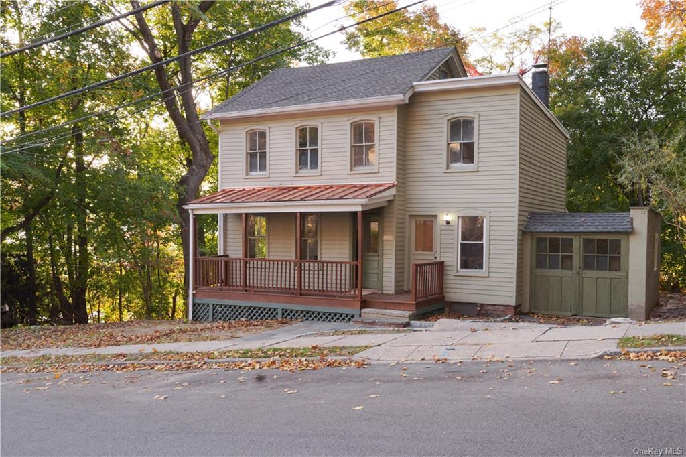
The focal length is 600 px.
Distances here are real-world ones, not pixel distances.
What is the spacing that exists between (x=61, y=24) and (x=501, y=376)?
757 inches

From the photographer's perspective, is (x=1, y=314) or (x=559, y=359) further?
(x=1, y=314)

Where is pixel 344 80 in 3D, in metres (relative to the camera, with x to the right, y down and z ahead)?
(0.05, -4.66, 18.67)

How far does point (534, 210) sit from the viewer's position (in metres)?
16.8

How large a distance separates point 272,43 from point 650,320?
18008 millimetres

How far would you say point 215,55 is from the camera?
2645 cm

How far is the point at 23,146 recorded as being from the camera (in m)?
20.0

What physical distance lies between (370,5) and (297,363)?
73.7 feet

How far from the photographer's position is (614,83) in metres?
24.3

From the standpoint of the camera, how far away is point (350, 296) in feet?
51.0

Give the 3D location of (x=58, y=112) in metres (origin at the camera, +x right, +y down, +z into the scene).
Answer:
(-10.71, -4.38, 22.42)

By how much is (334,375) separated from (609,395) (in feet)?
12.3

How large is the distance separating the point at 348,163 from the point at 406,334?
20.7ft

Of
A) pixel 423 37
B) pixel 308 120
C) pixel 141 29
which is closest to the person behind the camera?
pixel 308 120

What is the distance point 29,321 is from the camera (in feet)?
83.0

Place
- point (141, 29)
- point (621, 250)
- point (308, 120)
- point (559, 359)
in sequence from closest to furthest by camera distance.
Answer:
point (559, 359) → point (621, 250) → point (308, 120) → point (141, 29)

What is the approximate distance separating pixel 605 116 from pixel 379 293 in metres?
13.8

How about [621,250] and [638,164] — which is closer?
[621,250]

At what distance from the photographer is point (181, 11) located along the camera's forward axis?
22.6 metres

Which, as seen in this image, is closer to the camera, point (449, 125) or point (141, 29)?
point (449, 125)

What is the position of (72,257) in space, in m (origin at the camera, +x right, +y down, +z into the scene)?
(-11.90, 1.28, 26.14)

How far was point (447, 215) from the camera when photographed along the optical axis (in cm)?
1606

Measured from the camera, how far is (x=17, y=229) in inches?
906
